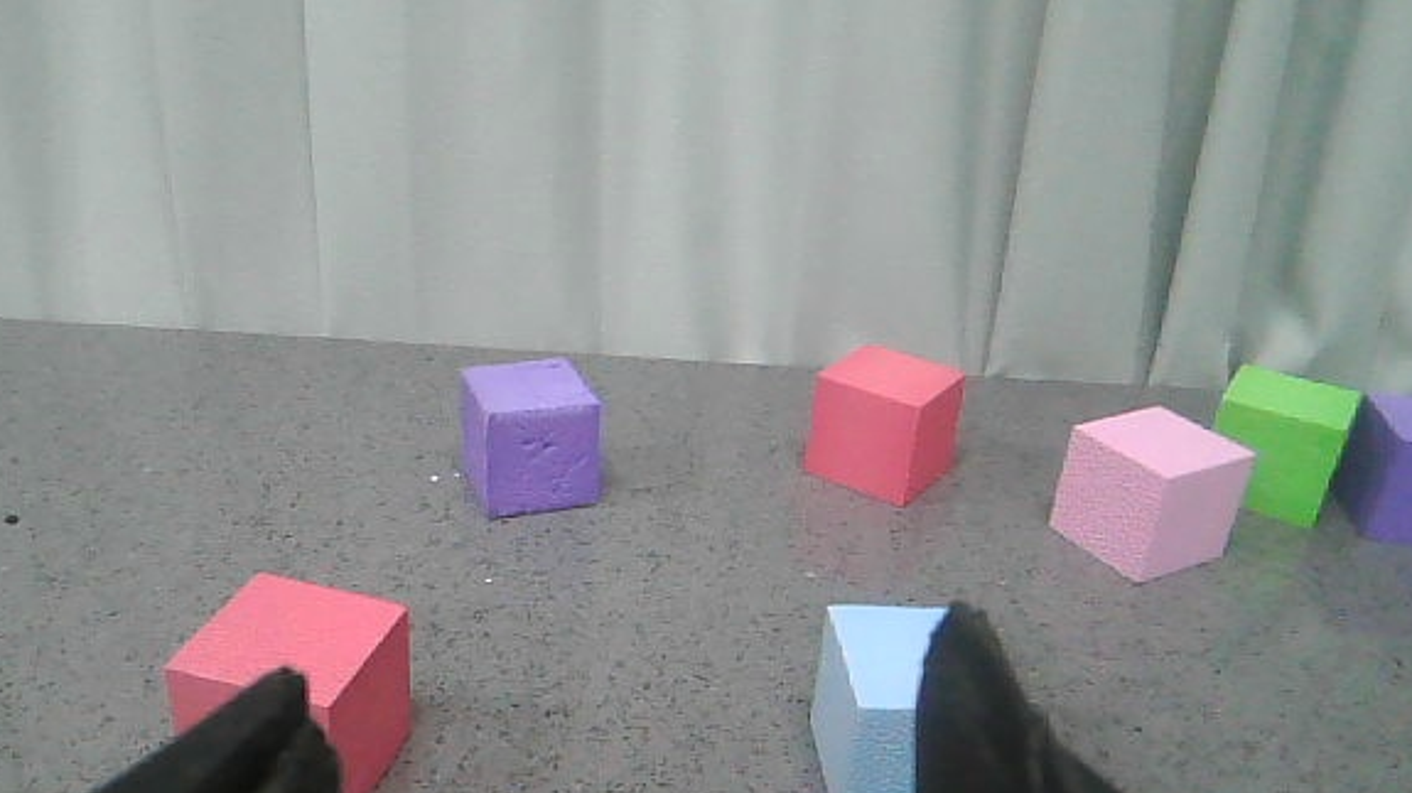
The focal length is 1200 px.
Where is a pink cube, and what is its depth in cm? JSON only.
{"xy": [347, 639], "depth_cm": 42.0}
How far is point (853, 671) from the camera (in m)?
0.42
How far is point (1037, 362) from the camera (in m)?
0.81
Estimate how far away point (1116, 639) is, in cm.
55.2
